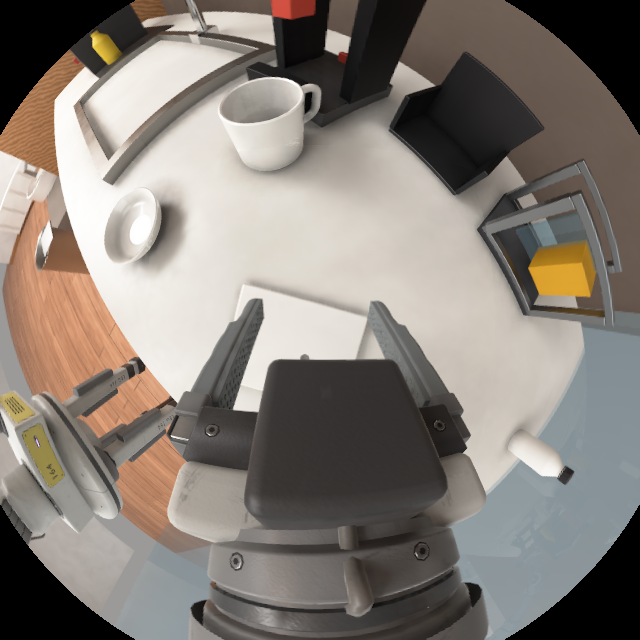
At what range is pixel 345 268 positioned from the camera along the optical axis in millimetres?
255

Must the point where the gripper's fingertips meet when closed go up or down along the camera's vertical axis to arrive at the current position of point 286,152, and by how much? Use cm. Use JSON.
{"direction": "up", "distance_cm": 18.5}

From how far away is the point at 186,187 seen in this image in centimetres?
23.1

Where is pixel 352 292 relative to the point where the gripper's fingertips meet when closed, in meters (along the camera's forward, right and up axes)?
(0.089, 0.041, 0.024)

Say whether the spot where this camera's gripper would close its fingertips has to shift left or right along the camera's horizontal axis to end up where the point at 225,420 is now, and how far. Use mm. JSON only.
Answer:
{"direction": "left", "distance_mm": 25}

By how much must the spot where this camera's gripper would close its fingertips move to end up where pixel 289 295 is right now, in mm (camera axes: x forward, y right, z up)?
(77, -31, 19)

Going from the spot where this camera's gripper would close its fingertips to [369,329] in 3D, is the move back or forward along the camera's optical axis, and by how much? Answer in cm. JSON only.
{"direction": "forward", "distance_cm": 9.5}

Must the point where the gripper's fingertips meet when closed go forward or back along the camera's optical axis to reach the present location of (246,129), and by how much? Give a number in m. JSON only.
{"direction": "back", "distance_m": 0.021}

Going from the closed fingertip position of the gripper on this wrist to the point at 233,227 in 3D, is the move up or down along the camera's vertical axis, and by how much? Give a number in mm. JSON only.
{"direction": "up", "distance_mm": 105}

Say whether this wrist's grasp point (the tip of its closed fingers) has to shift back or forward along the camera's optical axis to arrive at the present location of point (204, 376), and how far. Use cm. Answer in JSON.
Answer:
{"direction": "back", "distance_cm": 8.4}

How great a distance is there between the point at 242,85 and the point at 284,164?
0.120m

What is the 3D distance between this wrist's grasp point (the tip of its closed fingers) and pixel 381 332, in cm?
5.4

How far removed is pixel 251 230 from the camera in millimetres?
244

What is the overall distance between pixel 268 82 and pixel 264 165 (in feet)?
0.363

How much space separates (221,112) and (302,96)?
0.082 meters

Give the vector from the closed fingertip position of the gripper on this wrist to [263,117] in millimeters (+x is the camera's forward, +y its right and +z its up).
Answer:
(32, -72, 259)

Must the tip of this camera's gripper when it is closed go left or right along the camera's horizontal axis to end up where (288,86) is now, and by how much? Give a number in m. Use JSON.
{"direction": "left", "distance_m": 0.032}

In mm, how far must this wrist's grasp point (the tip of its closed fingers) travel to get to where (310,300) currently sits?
89

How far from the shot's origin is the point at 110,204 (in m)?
0.220

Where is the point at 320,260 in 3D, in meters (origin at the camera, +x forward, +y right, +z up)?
(0.252, 0.001, 0.069)
